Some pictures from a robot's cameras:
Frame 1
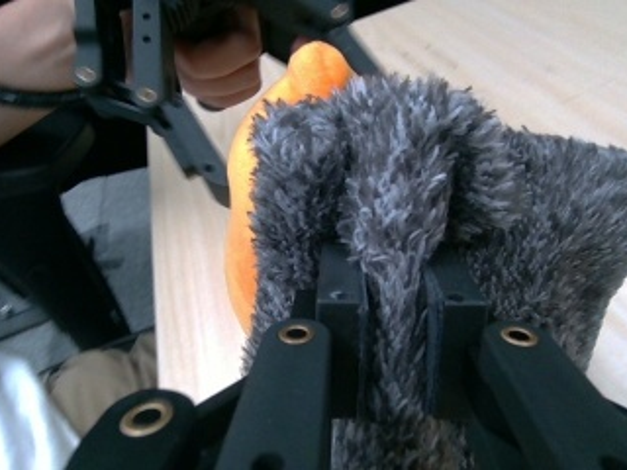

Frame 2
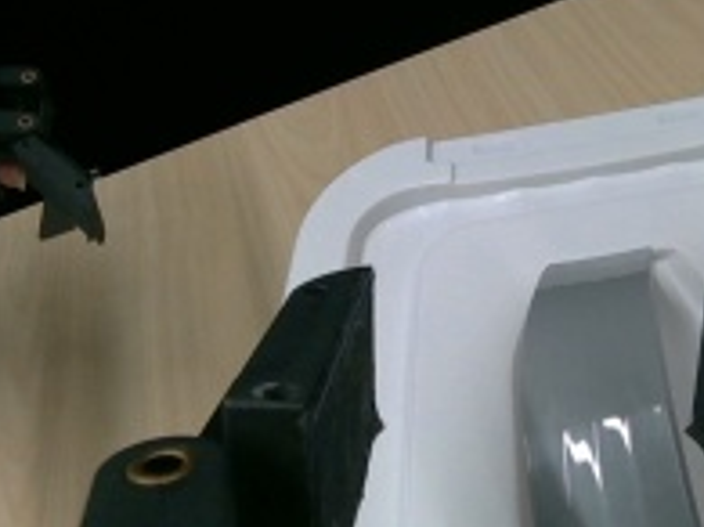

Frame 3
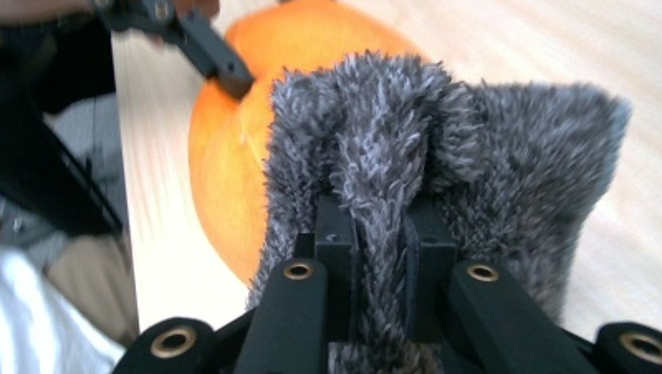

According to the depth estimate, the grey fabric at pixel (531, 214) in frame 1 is 0.09 m from the camera.
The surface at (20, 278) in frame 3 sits 0.30 m from the camera.
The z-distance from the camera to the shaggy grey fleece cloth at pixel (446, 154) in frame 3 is 0.08 m.
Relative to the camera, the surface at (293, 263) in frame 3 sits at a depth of 0.07 m.
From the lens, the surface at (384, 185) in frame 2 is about 0.23 m away.
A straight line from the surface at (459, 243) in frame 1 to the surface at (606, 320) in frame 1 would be 0.15 m long.
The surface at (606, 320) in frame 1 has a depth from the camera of 0.19 m.
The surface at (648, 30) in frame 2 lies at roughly 0.45 m from the camera.
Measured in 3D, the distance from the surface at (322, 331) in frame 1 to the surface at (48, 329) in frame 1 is 1.42 m.
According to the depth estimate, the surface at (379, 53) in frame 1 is 0.43 m from the camera.
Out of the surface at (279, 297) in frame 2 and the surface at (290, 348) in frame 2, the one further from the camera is the surface at (279, 297) in frame 2.
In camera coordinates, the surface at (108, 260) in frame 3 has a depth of 0.31 m.
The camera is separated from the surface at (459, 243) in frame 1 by 0.09 m.
